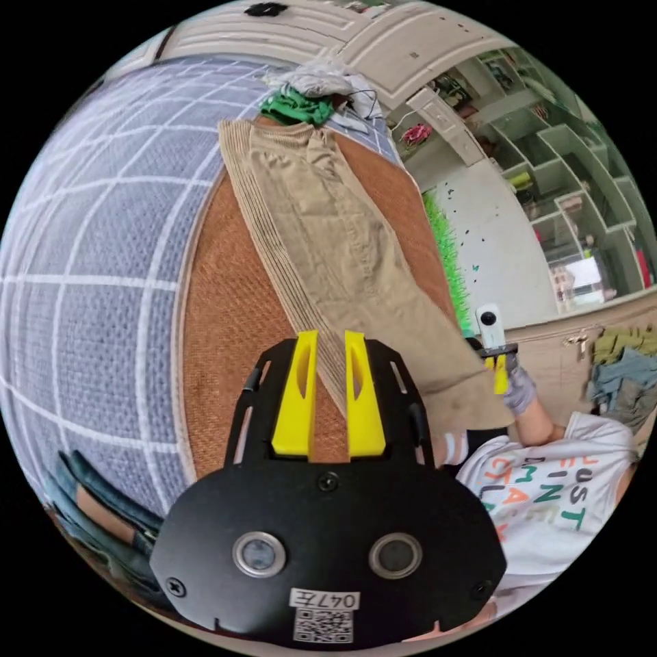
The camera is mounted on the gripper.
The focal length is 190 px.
Operator: What is the Euclidean distance between the point at (391, 204) and the point at (248, 229)? [inches] Tell me briefly.
Robot: Around 25.1 inches, point to point.
Operator: What's the distance from my viewpoint to the point at (352, 266)? [inches] Tell me briefly.
Robot: Looks like 17.9 inches.
Operator: Check whether the distance from the camera to the point at (402, 268) is below 50 inches.
Robot: Yes.
Operator: Tell me by how much the point at (377, 248) is farther from the camera than the point at (248, 229). [inches] Tell me briefly.
Robot: The point at (377, 248) is farther by 4.6 inches.
Operator: Roughly how far is the point at (377, 248) from the point at (216, 218) in the actual scene? [inches] Tell me briefly.
Robot: Roughly 16.3 inches in a straight line.
Operator: Tell me the distance from the viewpoint to the point at (216, 218). [inches] Tell me briefly.
Robot: Somewhere near 13.5 inches.
Operator: Quick check: how far is the point at (402, 268) from the point at (200, 423)? [inches] Tell me briefly.
Robot: roughly 24.6 inches
Operator: Looking at this photo, is the point at (391, 204) or the point at (200, 423) farther from where the picture was taken? Tell me briefly.
Robot: The point at (391, 204) is farther.
